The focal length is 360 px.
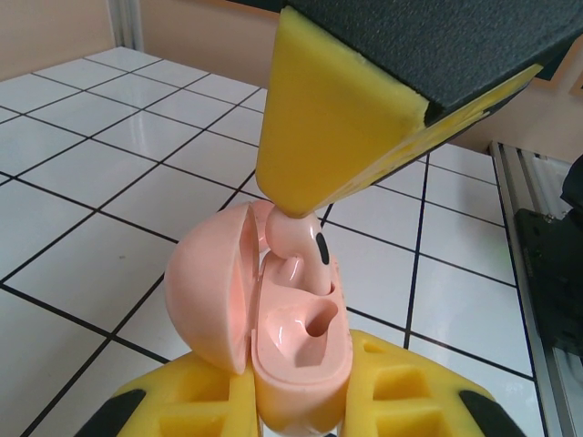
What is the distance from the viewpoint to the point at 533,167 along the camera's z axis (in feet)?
1.83

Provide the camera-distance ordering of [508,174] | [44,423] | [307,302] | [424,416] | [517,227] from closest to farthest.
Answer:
[424,416] → [307,302] → [44,423] → [517,227] → [508,174]

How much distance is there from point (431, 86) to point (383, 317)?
26.4 centimetres

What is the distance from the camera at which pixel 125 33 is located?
716mm

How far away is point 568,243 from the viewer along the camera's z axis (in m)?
0.34

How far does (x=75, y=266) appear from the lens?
11.37 inches

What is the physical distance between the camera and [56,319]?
252mm

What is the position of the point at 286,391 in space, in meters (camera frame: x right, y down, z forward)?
(-0.001, 0.031, 0.064)

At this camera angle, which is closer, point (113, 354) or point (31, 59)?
point (113, 354)

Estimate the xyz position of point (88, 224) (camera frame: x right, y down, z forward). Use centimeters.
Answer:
(-18.3, 0.4, 32.6)

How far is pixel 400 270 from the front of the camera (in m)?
0.34

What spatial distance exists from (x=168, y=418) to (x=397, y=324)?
0.872ft

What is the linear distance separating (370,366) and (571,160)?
27.53 inches

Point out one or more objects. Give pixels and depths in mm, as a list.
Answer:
- open case (296, 350): 75 mm

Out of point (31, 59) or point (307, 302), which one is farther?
point (31, 59)

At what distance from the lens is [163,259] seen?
308mm

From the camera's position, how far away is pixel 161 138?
1.494 feet

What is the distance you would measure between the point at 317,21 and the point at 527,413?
304 millimetres
